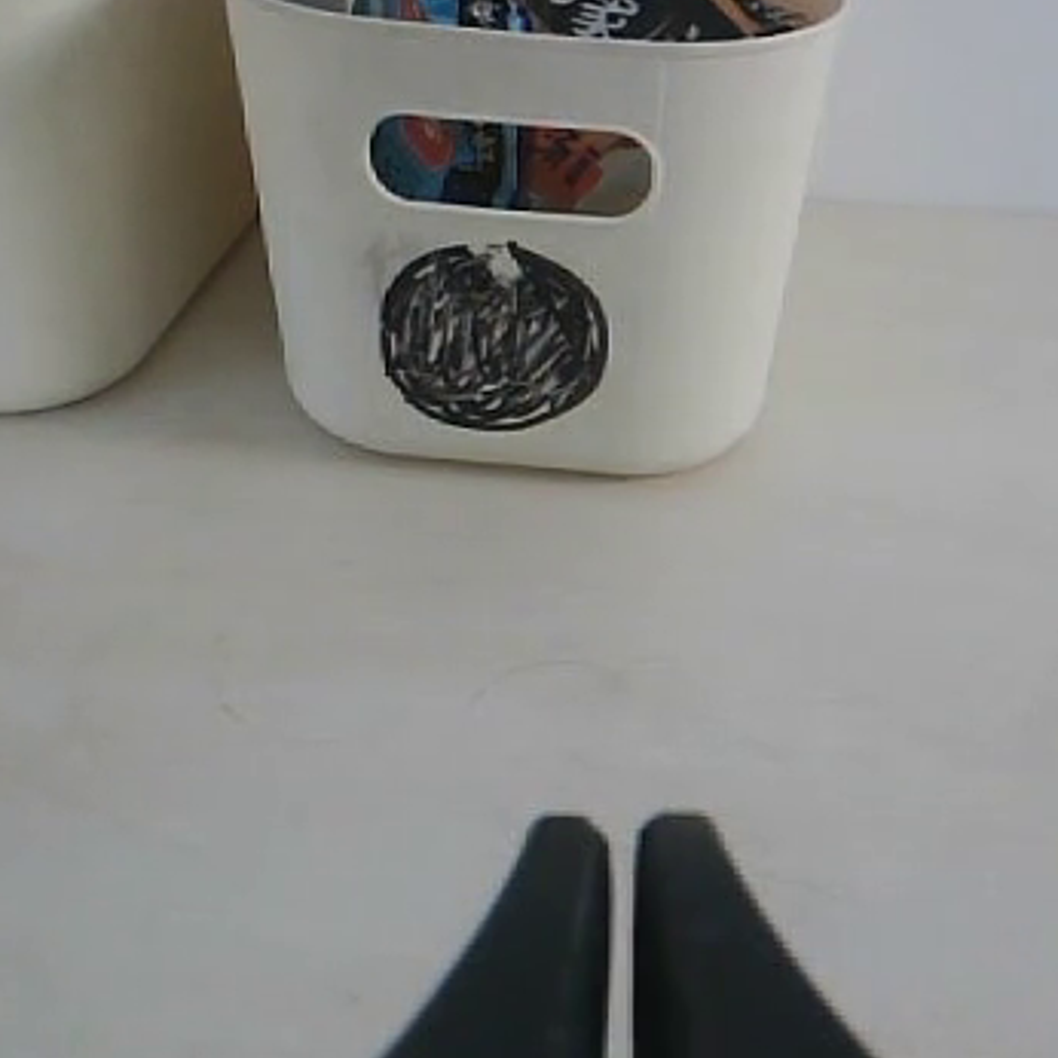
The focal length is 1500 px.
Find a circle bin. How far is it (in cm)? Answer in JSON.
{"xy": [662, 298], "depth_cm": 43.0}
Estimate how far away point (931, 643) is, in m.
0.420
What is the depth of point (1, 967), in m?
0.318
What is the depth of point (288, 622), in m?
0.412
